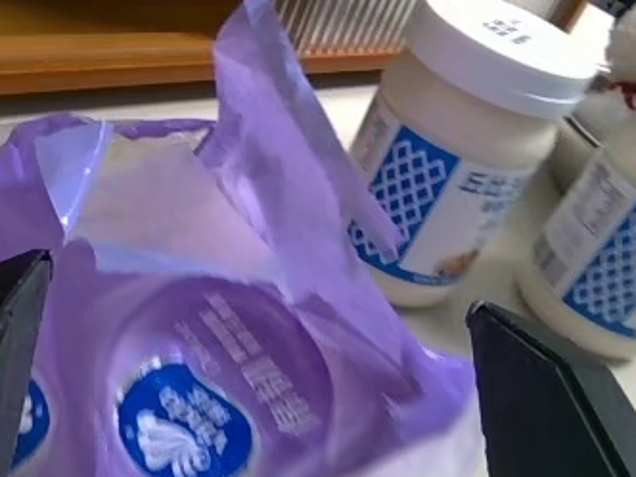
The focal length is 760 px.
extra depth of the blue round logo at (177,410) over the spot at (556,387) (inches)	2.0
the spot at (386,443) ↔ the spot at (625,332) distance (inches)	6.0
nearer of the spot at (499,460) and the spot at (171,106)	spot at (499,460)
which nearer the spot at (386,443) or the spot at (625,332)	spot at (386,443)
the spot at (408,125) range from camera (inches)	9.3
